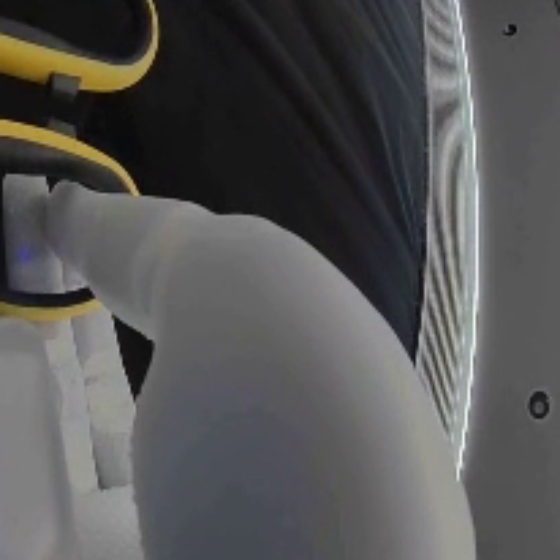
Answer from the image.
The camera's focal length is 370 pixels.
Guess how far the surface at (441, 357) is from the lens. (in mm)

1361 mm

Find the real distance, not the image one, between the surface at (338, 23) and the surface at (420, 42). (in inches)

40.0 in

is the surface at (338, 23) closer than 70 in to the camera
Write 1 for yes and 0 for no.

1

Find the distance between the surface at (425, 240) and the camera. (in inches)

61.3 in

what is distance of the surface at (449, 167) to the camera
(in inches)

62.5 in

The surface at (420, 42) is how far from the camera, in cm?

182.3 cm

